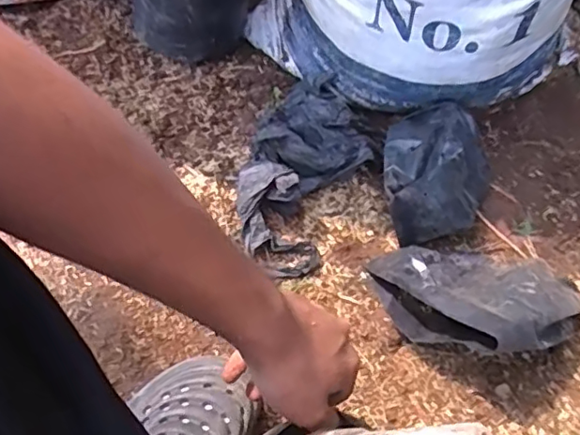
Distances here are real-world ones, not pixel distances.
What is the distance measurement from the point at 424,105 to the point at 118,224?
543 mm

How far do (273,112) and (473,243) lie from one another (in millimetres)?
308

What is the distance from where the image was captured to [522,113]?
2.639 feet

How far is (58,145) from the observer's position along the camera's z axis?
0.227m

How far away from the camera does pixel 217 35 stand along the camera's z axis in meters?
0.730

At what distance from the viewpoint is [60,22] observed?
771mm

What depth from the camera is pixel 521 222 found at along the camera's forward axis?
735 millimetres

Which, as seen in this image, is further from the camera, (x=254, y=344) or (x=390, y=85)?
(x=390, y=85)

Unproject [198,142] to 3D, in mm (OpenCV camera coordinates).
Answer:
(-118, -98, 734)

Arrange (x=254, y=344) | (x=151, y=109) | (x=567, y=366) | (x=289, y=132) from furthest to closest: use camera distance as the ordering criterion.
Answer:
1. (x=151, y=109)
2. (x=289, y=132)
3. (x=567, y=366)
4. (x=254, y=344)

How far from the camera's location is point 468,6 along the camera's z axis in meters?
0.598

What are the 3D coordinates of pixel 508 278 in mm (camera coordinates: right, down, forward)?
(225, 63, 586)

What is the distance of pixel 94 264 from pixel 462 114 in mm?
526

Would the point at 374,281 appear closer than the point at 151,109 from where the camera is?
Yes

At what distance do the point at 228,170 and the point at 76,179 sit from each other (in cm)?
48.0

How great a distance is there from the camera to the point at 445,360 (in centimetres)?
60.0

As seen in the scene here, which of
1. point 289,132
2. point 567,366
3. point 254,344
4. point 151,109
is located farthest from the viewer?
point 151,109

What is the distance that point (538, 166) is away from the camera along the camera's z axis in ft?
2.568

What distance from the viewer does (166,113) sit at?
745mm

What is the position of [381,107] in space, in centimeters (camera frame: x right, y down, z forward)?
(12.0, -14.5, 74.7)

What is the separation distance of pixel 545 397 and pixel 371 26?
0.434 meters

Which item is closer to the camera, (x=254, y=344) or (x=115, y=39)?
(x=254, y=344)
